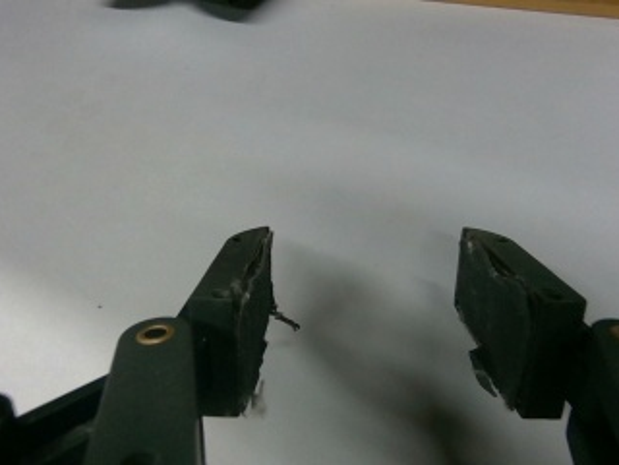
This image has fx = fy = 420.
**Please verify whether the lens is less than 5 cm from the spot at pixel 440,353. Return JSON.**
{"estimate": false}

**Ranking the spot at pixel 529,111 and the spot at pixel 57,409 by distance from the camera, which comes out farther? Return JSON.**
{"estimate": "spot at pixel 529,111"}

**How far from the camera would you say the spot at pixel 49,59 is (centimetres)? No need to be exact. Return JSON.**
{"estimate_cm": 22}

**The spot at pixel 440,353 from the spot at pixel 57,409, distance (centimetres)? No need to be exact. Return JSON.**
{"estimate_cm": 8}

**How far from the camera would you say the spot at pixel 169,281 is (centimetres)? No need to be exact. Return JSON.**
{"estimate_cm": 14}

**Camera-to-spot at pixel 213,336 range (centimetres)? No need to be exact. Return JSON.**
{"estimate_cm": 7}

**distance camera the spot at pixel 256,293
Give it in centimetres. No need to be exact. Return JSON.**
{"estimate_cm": 8}

